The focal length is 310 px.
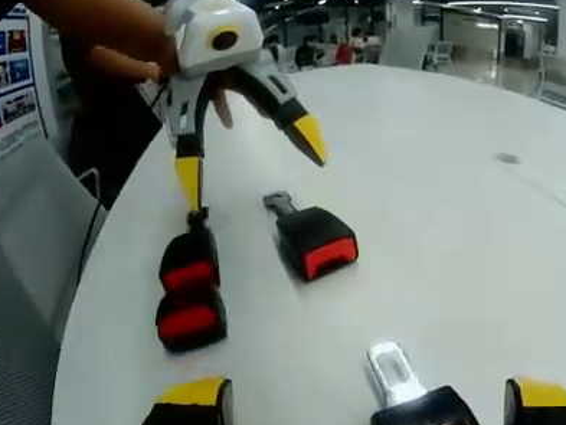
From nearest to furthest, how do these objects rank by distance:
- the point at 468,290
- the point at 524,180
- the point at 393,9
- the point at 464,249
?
the point at 468,290, the point at 464,249, the point at 524,180, the point at 393,9

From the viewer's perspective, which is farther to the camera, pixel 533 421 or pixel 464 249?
pixel 464 249

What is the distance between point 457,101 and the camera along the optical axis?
708 mm

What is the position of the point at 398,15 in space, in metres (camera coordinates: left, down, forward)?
(-1.835, -3.761, 4.511)

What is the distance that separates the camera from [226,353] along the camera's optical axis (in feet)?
0.644

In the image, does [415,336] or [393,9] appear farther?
[393,9]

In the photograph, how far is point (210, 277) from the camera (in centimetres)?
24.1

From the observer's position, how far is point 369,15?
15.698ft

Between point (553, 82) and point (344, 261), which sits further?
point (553, 82)

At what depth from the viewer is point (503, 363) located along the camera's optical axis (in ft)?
0.440

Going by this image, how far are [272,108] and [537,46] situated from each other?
5.444 metres

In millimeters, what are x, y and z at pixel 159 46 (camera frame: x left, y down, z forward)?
(140, -175, 270)

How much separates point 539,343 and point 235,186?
402 mm

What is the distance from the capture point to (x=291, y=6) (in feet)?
16.478

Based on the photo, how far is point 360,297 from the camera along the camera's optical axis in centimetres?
21.5

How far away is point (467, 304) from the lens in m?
0.182

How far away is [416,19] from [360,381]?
20.133 feet

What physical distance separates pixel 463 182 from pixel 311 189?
193mm

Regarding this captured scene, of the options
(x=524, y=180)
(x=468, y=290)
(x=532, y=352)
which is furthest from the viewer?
(x=524, y=180)

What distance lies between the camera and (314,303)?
220mm

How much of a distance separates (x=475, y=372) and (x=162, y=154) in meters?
0.747

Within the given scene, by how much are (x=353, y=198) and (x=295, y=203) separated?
0.067 meters

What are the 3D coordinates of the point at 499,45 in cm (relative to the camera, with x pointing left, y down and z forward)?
(-345.2, -313.5, 373.7)
